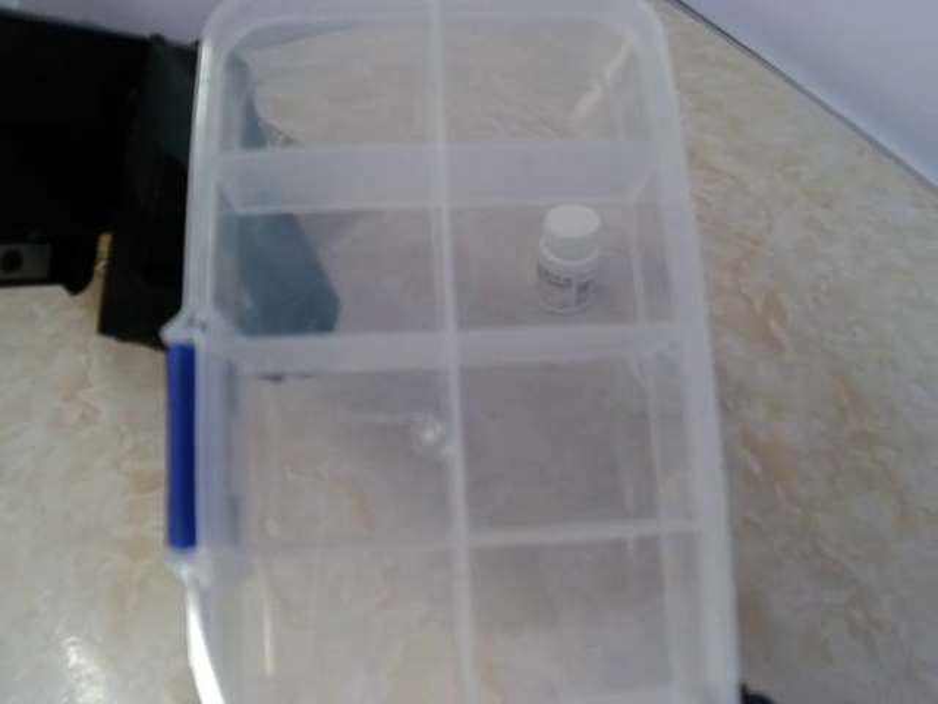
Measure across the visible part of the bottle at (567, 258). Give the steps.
Real span ≈ 3.3 cm
Edges: (538, 257), (598, 260)
Span in pixels = √((598 − 538)² + (260 − 257)²) = 60 px
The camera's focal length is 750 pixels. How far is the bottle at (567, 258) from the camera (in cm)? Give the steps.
Depth = focal length × real span ÷ span in pixels = 750 × 3.3 ÷ 60 = 41.2 cm
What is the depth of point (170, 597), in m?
0.32
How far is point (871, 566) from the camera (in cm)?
32.3
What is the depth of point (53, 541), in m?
0.34
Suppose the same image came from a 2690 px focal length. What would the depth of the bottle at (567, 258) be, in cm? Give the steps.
Depth = focal length × real span ÷ span in pixels = 2690 × 3.3 ÷ 60 = 147.9 cm
